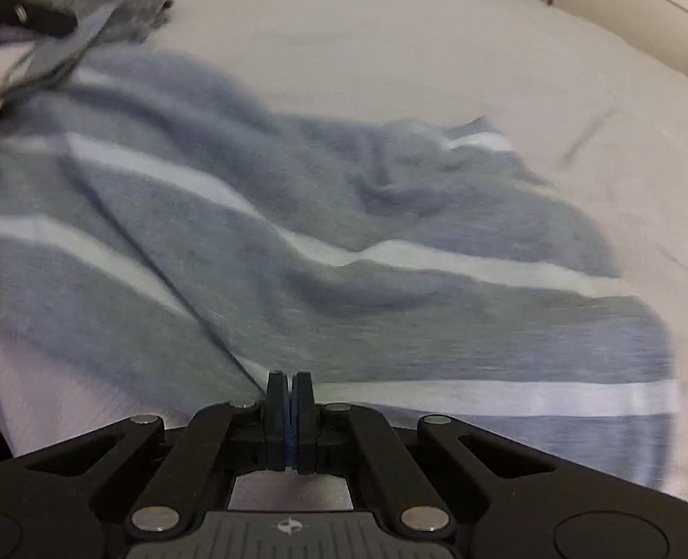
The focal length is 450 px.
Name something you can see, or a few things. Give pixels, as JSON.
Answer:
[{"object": "blue-grey striped garment", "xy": [296, 236]}]

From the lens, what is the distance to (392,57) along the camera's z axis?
465mm

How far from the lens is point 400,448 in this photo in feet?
0.254

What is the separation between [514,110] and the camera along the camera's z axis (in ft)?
1.407

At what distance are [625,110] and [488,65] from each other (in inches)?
8.81

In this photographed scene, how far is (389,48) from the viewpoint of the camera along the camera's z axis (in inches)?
19.05

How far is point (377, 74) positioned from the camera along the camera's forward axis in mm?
416

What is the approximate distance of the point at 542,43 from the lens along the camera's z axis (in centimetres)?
66.0

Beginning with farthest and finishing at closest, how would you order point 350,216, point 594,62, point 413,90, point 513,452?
point 594,62 > point 413,90 > point 350,216 > point 513,452

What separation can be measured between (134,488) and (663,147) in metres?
0.621

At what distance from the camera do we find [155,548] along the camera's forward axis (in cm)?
4.7

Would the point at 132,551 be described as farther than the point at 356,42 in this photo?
No

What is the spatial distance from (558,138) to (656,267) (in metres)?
0.188

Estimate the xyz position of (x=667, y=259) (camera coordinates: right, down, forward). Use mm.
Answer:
(254, -16, 290)

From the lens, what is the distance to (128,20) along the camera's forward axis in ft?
1.384

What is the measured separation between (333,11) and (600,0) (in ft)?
5.563

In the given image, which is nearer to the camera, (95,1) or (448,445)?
(448,445)

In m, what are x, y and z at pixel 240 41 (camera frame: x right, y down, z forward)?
(-0.106, -0.260, 0.438)
